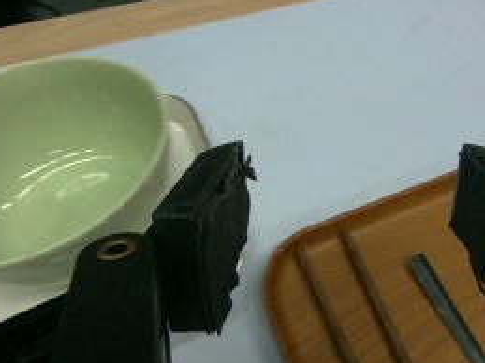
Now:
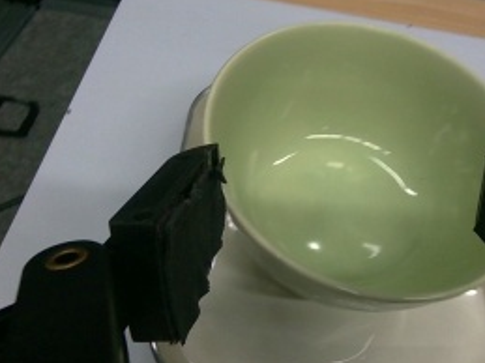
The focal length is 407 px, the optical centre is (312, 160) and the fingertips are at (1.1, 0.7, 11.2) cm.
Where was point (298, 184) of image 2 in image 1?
[43, 210]
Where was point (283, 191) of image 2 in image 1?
[30, 221]
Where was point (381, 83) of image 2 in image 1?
[80, 98]
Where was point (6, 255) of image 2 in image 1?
out of view
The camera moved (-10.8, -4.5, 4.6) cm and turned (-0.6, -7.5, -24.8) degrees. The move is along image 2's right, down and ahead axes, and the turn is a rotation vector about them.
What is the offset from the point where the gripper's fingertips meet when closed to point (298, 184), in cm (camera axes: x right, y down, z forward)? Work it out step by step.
Match in image 1: (43, 210)
Lens distortion: small
Without the rotation = (43, 210) rotated by (0.6, 7.5, 24.8) degrees = (117, 104)
Parallax in x = 117 - 298 = -181 px
Pixels from centre = 117 - 312 = -195 px
Depth = (focal length * move right - pixels from centre * move ahead) / parallax = (407 * (-10.8) - (-195) * 4.6) / (-181) = (-4395.6 - (-897)) / (-181) = -3498.6 / (-181) = 19.3 cm
Right of the camera = (x - centre x) * depth / focal length = (298 - 312) * 19.3 / 407 = -0.7 cm
Down from the camera = (y - centre y) * depth / focal length = (184 - 160) * 19.3 / 407 = 1.1 cm
Offset = (right, down, depth) - fingertips = (-0.7, 1.1, 19.3) - (1.1, 0.7, 11.2) = (-1.8, 0.4, 8.1) cm
Between the fingers? no
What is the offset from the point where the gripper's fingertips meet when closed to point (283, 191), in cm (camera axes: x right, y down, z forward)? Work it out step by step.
Match in image 1: (30, 221)
Lens distortion: small
Without the rotation = (30, 221) rotated by (0.6, 7.5, 24.8) degrees = (103, 109)
Parallax in x = 103 - 283 = -180 px
Pixels from centre = 103 - 312 = -209 px
Depth = (focal length * move right - pixels from centre * move ahead) / parallax = (407 * (-10.8) - (-209) * 4.6) / (-180) = (-4395.6 - (-961.4)) / (-180) = -3434.2 / (-180) = 19.1 cm
Right of the camera = (x - centre x) * depth / focal length = (283 - 312) * 19.1 / 407 = -1.4 cm
Down from the camera = (y - centre y) * depth / focal length = (191 - 160) * 19.1 / 407 = 1.5 cm
Offset = (right, down, depth) - fingertips = (-1.4, 1.5, 19.1) - (1.1, 0.7, 11.2) = (-2.5, 0.8, 7.9) cm
Between the fingers? no
